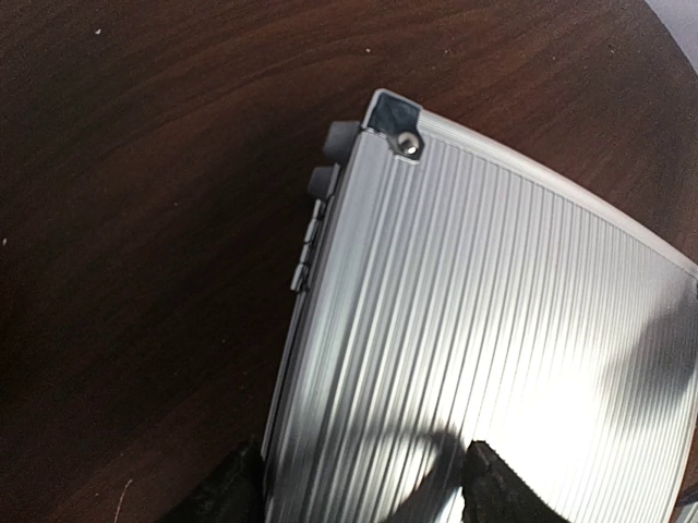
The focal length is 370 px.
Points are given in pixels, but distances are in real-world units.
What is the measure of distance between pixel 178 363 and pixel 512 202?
0.136 m

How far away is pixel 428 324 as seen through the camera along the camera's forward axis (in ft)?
0.302

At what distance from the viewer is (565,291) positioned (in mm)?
105

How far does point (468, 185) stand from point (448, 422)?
66mm

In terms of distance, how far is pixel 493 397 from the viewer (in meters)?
0.095

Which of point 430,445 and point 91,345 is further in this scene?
point 91,345

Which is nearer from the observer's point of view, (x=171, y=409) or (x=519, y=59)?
(x=171, y=409)

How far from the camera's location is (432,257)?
0.094m

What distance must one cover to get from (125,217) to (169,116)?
0.168 ft

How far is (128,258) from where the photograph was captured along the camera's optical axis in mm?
134

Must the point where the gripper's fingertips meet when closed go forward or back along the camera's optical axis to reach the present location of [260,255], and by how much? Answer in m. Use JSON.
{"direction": "forward", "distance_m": 0.054}

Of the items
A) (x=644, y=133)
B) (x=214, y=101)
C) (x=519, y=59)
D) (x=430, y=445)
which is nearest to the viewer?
(x=430, y=445)

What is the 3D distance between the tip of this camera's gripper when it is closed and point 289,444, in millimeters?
24

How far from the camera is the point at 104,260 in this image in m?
0.131

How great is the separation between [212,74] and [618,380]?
0.220 metres

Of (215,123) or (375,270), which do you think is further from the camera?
(215,123)

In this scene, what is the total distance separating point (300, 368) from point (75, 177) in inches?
5.56

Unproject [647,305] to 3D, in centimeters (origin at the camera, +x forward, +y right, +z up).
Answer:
(11.6, 11.7, -1.3)

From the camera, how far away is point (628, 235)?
11.7 centimetres

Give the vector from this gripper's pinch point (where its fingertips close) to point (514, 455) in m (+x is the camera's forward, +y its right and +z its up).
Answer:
(0.002, 0.046, -0.003)

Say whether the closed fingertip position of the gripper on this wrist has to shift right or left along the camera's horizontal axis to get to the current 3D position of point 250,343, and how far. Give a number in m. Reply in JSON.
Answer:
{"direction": "left", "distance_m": 0.045}

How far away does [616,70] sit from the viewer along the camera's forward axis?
23.7 cm

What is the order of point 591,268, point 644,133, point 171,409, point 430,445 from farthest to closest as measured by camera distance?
1. point 644,133
2. point 171,409
3. point 591,268
4. point 430,445

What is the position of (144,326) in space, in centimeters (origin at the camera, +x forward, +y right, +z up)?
(13.2, -8.7, -2.2)

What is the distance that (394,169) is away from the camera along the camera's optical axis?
95 mm

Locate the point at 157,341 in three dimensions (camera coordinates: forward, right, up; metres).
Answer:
(0.133, -0.082, -0.028)

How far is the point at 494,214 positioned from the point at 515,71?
162mm
